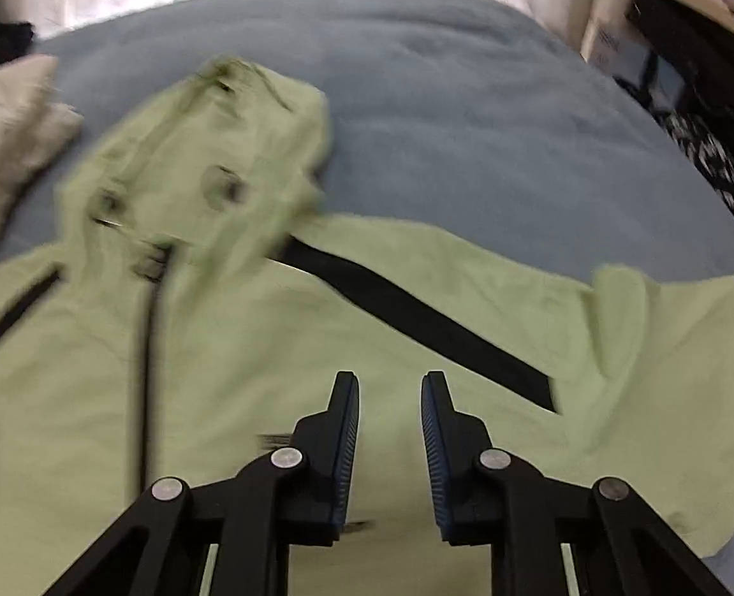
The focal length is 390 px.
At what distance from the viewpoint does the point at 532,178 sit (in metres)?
0.308

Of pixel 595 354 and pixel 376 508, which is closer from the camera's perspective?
pixel 376 508

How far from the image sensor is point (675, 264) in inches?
10.29

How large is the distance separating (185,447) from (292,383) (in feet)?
0.207

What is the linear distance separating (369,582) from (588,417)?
0.140 m

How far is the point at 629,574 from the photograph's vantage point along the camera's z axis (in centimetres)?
3.9

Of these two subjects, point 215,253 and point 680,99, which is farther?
point 680,99

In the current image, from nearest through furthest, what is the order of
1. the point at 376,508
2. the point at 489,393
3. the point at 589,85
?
1. the point at 376,508
2. the point at 489,393
3. the point at 589,85

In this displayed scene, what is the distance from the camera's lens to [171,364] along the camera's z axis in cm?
19.0

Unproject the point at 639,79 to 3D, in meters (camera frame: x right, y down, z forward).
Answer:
(0.702, -0.565, 0.720)

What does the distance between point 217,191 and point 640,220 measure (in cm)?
35.1

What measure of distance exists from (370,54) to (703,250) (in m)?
0.440

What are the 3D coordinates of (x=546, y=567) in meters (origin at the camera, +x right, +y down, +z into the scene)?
(0.026, 0.041, 0.044)

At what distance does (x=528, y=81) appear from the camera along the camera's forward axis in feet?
1.388

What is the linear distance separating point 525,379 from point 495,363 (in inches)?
0.74

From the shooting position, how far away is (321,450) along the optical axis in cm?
7.8

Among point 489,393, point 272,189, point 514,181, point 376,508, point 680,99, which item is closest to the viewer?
point 376,508

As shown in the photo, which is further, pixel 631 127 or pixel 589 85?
pixel 589 85

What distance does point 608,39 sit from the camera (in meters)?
0.783

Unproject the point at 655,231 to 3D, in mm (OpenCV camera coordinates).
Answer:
(261, -58, 283)

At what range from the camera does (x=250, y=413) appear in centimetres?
17.7

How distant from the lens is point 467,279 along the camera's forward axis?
0.773 ft

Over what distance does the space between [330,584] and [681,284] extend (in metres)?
0.325
